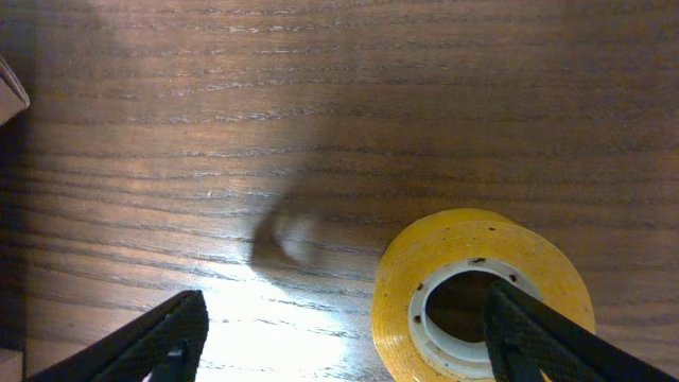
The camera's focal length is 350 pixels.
Prompt: Depth reading at point [555, 173] in inches? Roughly is fine. Say it as you would aloud.
Response: Four inches

Prompt: distance from camera to point [183, 209] in inches? Roughly is fine. Say it as you would aloud.
Response: Five inches

Prompt: Which has the lower depth value, point [105, 148] or point [669, 117]?
Response: Point [669, 117]

Prompt: I need the actual distance from point [228, 73] to point [105, 148], not the on-screen one. (Unit: inches) Roughly is fine. Say it as you would aloud.
Response: Two inches

Prompt: Looking at this photo, is point [228, 73] farther from the camera than point [32, 348]? True or false?
Response: False

Prompt: distance from camera to point [557, 59] in inches? Roughly is fine. Say it as you would aloud.
Response: Four inches

Prompt: What's the length of the vector from point [183, 209] to point [32, 348] in inches? Roughly is fine. Say it as you would aloud.
Response: Four inches

